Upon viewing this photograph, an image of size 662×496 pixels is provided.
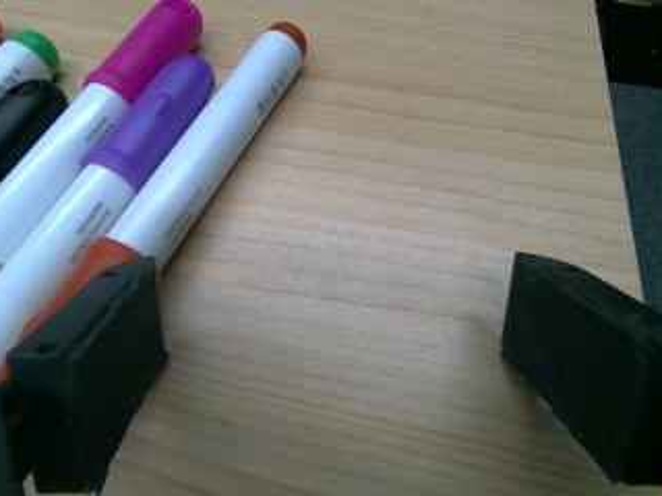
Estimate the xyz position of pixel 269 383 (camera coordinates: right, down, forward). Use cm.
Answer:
(-1.4, 3.0, 9.9)

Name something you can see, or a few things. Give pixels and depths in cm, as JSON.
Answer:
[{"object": "markers", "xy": [13, 187], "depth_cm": 9.6}]

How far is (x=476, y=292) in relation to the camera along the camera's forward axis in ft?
0.371

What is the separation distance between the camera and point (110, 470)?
8.7 cm

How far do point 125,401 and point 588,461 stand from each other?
0.299 ft

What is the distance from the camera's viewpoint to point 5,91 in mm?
110

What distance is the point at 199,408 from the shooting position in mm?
95

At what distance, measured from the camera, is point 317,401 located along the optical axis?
0.098 meters

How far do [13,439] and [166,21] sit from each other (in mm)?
119

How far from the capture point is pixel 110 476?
3.41 inches

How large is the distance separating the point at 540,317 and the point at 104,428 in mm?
73

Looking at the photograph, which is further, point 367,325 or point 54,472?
point 367,325

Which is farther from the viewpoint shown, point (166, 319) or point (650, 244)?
point (650, 244)

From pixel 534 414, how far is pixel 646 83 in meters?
1.377

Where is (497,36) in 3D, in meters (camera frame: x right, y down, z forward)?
(0.058, -0.074, 0.161)

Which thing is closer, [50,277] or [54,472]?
[54,472]

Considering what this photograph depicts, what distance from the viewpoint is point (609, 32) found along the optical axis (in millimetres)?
1266

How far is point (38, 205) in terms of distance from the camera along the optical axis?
9.7cm
